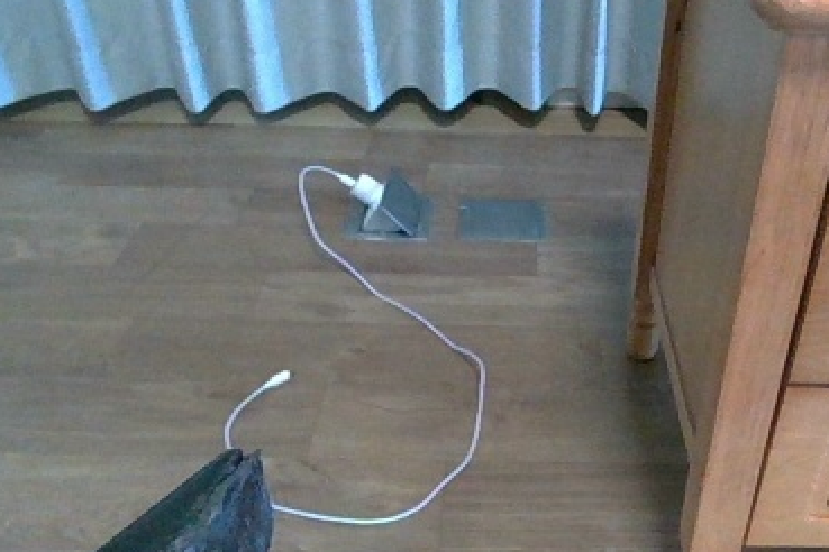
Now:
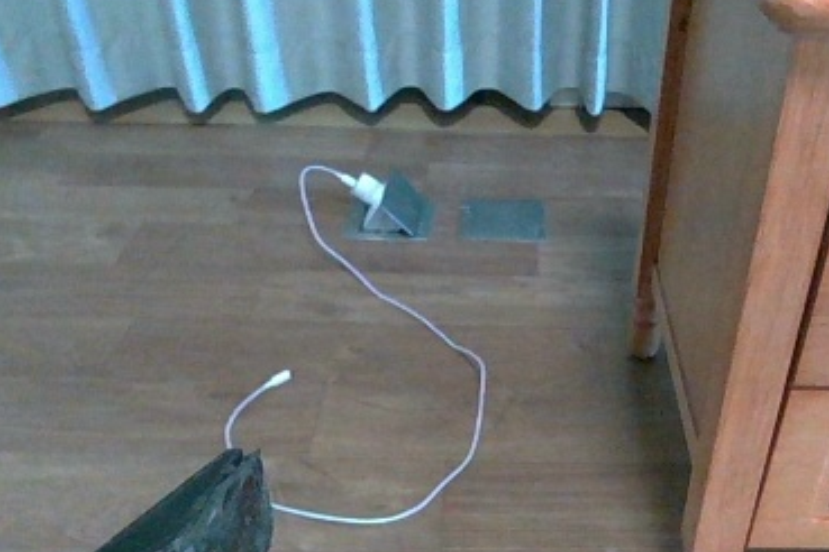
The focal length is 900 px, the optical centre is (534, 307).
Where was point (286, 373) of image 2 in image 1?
[285, 374]
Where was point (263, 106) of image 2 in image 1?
[263, 106]
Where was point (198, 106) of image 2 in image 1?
[198, 106]
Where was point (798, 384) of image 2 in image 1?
[794, 381]
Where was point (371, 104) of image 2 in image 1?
[370, 104]
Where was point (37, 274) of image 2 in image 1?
[36, 276]
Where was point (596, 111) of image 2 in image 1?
[595, 110]
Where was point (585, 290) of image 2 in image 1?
[583, 290]
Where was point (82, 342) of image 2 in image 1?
[81, 343]
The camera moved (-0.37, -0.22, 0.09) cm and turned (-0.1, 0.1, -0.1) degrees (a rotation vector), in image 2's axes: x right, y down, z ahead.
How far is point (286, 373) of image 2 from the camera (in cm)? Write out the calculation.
In image 1: (285, 374)
Lens distortion: small
Without the rotation = (285, 374) rotated by (0.1, -0.1, 0.1) degrees = (283, 372)
Disparity in x = 283 - 286 = -3 px, too small to triangulate
Depth ≈ 97.8 cm
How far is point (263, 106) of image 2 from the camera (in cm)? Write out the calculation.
In image 1: (263, 106)
Lens distortion: small
Without the rotation = (263, 106) rotated by (0.1, -0.1, 0.1) degrees = (262, 104)
Disparity in y = 104 - 106 = -2 px, too small to triangulate
Depth ≈ 152.4 cm
